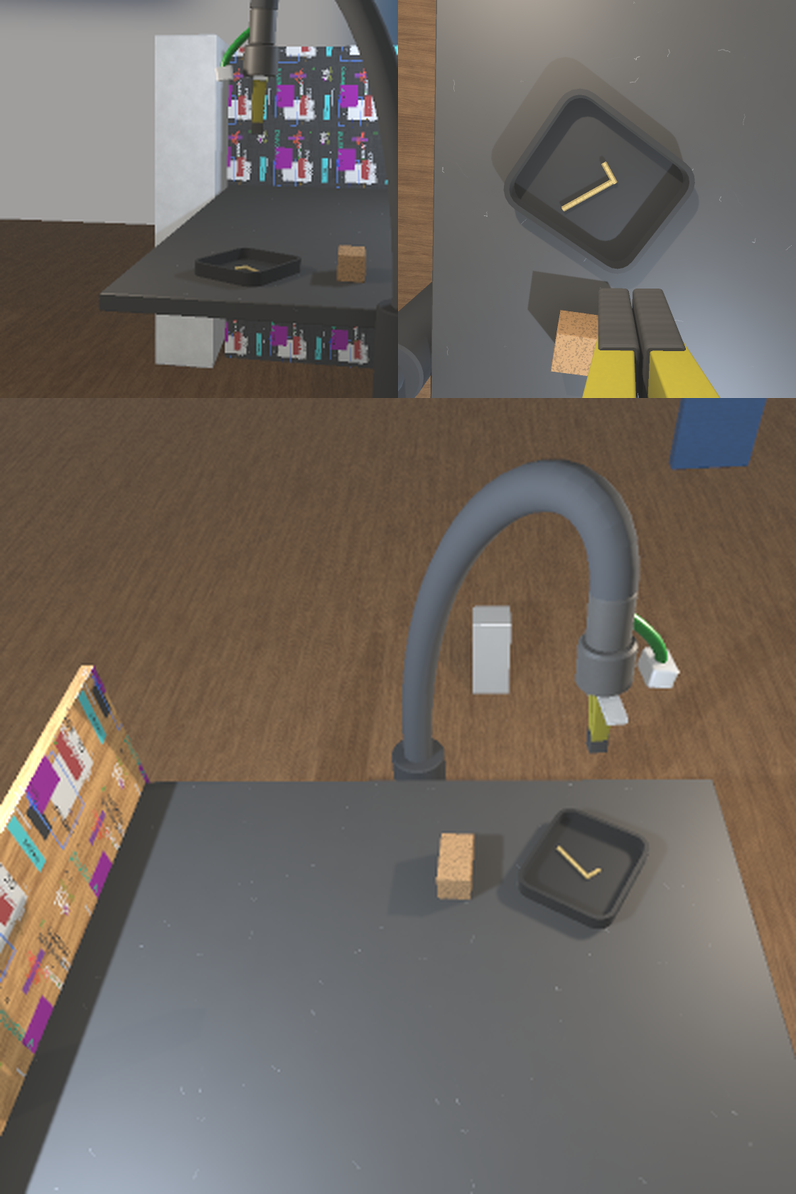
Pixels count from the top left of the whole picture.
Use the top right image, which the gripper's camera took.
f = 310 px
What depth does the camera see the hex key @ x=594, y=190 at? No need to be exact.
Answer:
34 centimetres.
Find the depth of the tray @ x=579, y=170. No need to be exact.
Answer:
34 centimetres.
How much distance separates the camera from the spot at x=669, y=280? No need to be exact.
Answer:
37 centimetres.
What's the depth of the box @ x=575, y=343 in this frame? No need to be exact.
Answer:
33 centimetres.
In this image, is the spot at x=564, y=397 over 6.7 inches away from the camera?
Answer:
Yes.
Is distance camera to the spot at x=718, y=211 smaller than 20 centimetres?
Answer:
No.
